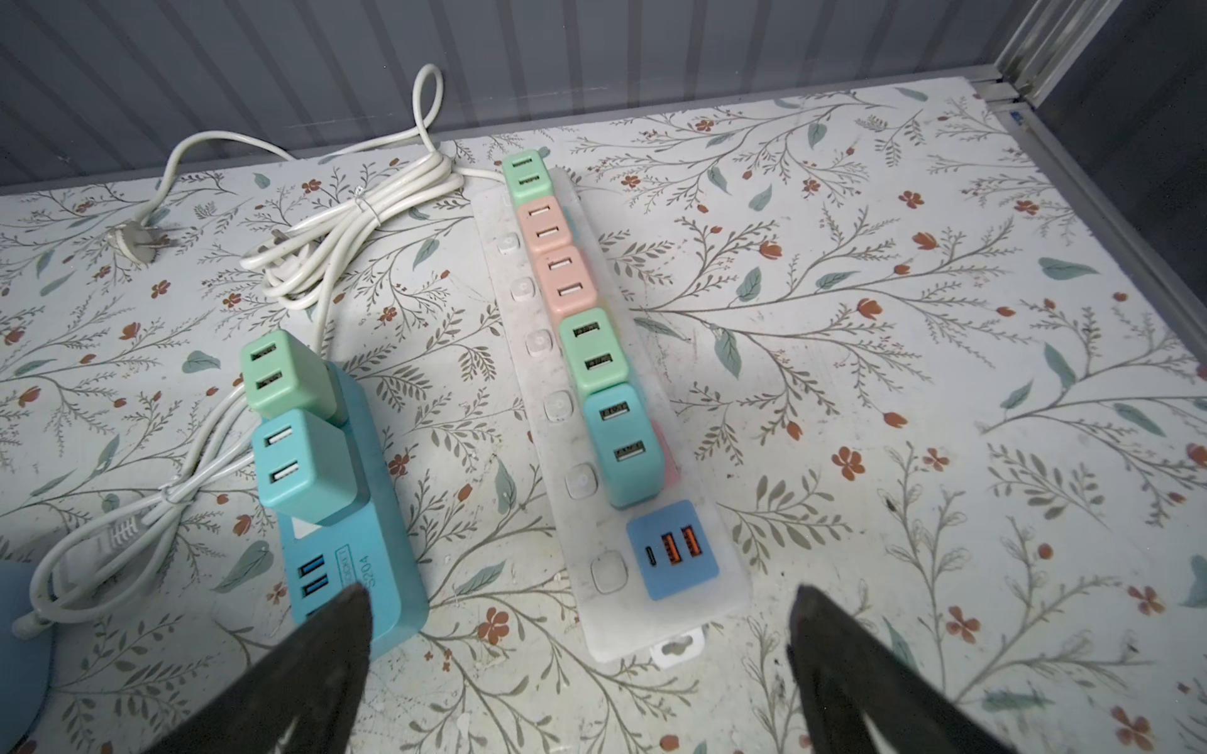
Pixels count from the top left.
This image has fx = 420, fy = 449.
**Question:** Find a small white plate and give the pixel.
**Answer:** There isn't a small white plate in this view.

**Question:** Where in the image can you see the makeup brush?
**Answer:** I can't answer that: there isn't a makeup brush in the photo.

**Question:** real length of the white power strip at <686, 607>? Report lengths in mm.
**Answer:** 264 mm

